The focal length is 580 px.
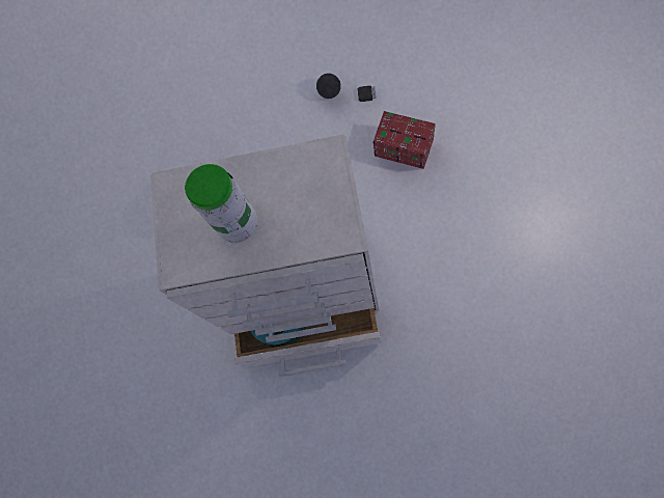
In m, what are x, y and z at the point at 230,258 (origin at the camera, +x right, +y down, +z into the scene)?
(-0.143, 0.014, 0.824)

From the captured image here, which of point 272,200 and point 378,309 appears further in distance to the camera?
point 378,309

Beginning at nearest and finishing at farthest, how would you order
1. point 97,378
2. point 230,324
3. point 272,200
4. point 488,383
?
1. point 272,200
2. point 230,324
3. point 488,383
4. point 97,378

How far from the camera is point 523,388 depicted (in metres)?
1.129

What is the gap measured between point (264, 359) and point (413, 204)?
45.6 cm

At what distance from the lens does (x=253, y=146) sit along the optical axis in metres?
1.351

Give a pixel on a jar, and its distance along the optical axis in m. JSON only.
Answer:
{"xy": [221, 202], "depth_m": 0.703}

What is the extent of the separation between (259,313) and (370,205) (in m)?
0.397

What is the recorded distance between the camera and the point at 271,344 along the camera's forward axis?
115.7 centimetres

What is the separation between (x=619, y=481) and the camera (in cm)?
106.3

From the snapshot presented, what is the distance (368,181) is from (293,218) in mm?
493

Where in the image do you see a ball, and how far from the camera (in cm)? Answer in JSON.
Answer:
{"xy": [328, 85], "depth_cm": 131.6}

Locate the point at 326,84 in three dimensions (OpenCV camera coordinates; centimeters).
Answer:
(-1.3, -37.1, 131.6)

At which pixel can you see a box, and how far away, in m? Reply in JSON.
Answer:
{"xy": [404, 139], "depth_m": 1.234}

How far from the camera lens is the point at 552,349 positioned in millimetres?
1144

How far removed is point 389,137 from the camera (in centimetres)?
123.9

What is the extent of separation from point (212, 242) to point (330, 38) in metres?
0.784

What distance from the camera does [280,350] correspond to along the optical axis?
1121 mm

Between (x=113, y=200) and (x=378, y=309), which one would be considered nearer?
(x=378, y=309)

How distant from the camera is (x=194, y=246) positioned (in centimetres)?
83.6
